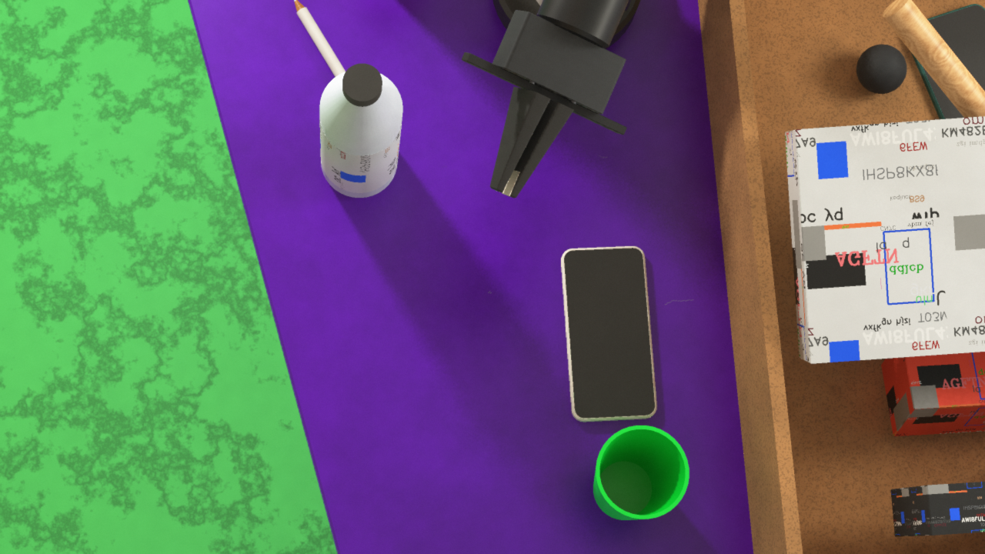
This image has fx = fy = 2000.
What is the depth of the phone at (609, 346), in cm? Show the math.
Actual span ≈ 14.7 cm
Edge pixels: (602, 247), (615, 420)
Apparent span = √((615 − 602)² + (420 − 247)²) = 173 px
Depth = focal length × actual span / apparent span = 2000 × 14.7 / 173 = 169.9 cm
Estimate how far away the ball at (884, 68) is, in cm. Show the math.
Actual span ≈ 4.2 cm
Edge pixels: (856, 68), (906, 68)
Apparent span = 906 − 856 = 50 px
Depth = focal length × actual span / apparent span = 2000 × 4.2 / 50 = 168.0 cm
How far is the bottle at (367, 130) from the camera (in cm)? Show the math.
Actual span ≈ 6.2 cm
Edge pixels: (320, 130), (400, 130)
Apparent span = 400 − 320 = 80 px
Depth = focal length × actual span / apparent span = 2000 × 6.2 / 80 = 155.0 cm
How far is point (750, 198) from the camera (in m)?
1.586
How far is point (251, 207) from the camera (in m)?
1.677
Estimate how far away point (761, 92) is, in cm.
173.3
